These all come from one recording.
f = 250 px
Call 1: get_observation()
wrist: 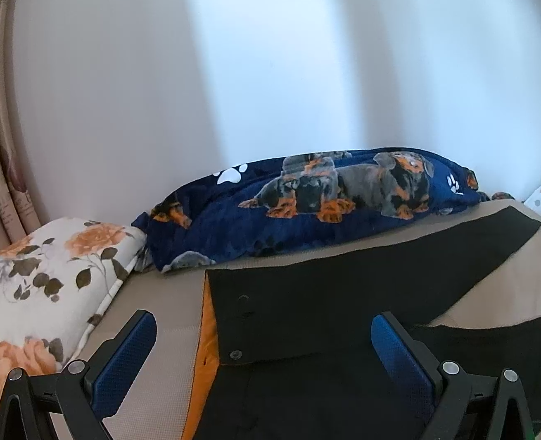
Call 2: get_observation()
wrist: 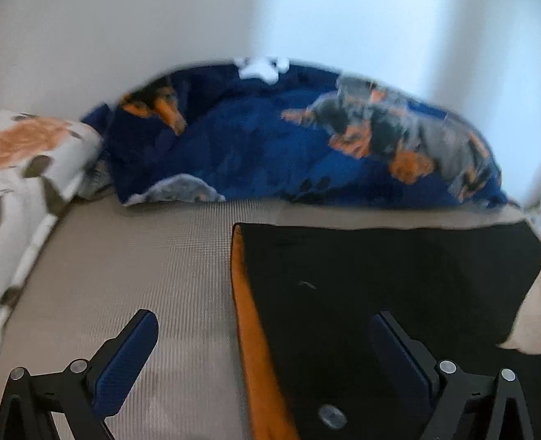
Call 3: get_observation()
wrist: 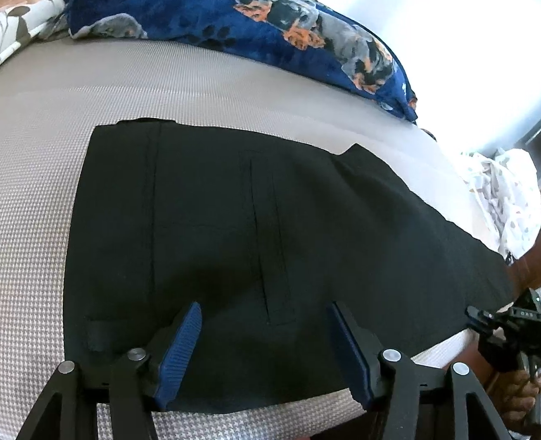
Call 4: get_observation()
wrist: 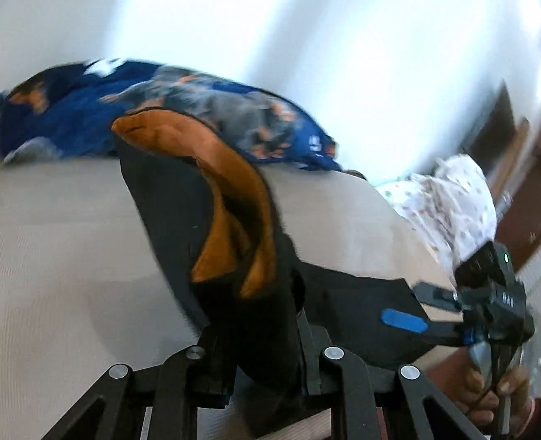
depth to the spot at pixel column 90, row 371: 15.7 cm
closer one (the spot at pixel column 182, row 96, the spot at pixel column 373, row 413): the spot at pixel column 373, row 413
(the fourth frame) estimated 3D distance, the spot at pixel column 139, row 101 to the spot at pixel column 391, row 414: 51.6 cm
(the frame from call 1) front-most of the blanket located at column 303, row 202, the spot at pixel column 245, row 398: the spot at pixel column 245, row 398
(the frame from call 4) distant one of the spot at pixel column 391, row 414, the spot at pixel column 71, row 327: the spot at pixel column 71, row 327
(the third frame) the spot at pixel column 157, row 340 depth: 7.8 cm
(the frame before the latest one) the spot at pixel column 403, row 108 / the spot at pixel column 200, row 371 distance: 71.6 cm
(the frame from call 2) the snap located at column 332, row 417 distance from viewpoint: 13.5 cm
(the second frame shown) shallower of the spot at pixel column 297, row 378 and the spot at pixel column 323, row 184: the spot at pixel column 297, row 378
